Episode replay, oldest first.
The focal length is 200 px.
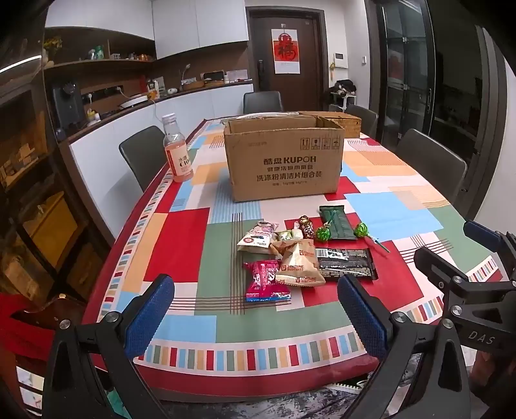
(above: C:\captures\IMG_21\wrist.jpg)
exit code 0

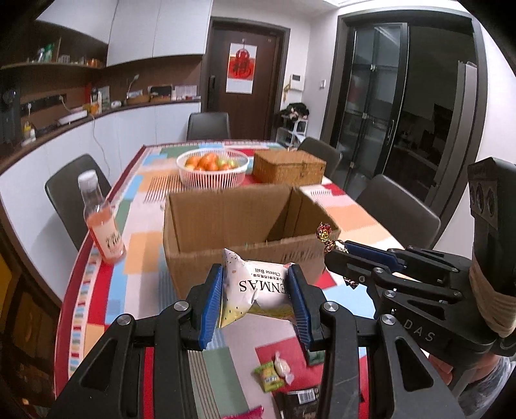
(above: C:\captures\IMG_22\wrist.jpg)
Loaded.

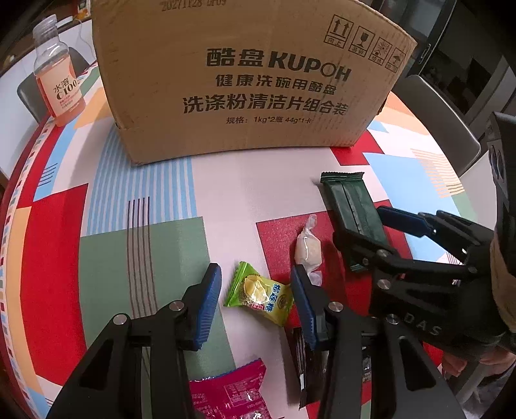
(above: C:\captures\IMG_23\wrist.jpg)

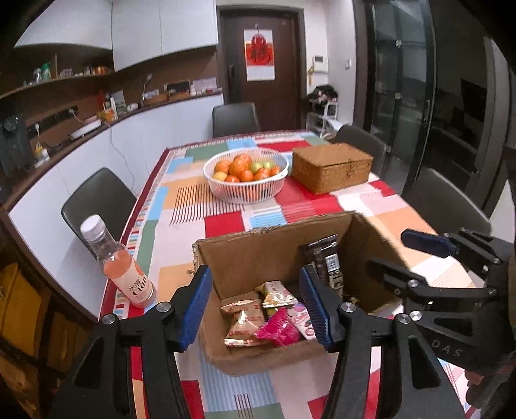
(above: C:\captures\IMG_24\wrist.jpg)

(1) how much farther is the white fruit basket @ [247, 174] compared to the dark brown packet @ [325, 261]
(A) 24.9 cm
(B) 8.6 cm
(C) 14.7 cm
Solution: A
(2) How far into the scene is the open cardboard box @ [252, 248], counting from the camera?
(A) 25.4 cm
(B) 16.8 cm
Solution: A
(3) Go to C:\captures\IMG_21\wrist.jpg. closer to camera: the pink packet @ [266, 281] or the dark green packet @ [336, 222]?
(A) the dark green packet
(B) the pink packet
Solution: B
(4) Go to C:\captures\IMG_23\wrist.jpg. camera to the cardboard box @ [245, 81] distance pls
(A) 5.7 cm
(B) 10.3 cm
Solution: B
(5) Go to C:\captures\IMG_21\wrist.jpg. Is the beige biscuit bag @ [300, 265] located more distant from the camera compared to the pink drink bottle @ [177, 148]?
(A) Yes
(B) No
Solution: B
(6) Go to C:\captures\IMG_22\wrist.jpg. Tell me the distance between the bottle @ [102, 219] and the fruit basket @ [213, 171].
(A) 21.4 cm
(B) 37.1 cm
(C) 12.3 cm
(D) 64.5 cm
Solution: B
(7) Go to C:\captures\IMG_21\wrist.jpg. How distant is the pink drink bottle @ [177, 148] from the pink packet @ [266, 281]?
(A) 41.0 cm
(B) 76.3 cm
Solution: A
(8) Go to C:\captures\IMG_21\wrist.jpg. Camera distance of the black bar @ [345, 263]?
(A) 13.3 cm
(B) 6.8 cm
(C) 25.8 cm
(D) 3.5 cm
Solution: C
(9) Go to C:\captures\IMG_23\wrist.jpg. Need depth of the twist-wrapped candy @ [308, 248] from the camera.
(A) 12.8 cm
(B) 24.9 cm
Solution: A
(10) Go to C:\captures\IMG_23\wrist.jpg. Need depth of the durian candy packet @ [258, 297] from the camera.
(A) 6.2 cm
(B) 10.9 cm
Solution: B
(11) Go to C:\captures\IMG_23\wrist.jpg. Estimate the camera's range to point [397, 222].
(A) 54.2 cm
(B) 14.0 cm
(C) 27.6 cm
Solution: B
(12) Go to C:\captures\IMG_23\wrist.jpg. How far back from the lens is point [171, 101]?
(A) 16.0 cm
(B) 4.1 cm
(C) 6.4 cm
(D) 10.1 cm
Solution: D
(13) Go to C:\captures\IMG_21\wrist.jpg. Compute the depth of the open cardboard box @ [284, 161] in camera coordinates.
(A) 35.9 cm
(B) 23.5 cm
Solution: A
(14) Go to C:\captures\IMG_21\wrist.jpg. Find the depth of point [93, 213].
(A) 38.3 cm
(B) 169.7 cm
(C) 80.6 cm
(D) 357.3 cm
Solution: C
